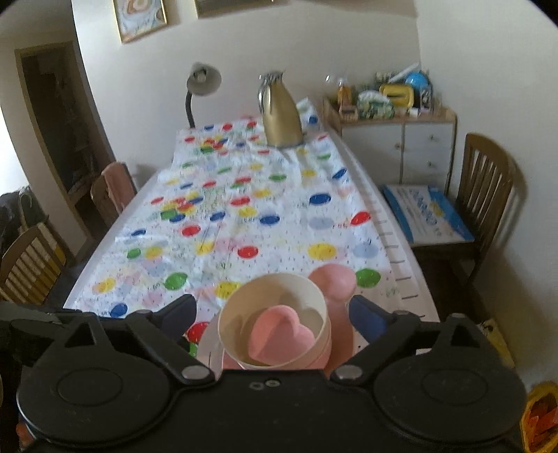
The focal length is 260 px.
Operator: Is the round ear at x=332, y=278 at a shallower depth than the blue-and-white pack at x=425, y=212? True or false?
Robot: true
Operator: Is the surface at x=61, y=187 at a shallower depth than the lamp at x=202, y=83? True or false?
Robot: false
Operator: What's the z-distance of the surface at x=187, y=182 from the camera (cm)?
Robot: Roughly 85.5 cm from the viewpoint.
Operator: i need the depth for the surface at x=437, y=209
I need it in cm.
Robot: It's 94.3 cm away.
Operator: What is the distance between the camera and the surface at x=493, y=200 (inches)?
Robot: 28.0 in.
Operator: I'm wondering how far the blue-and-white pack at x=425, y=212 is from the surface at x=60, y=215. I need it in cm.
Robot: Estimated: 268.5 cm.
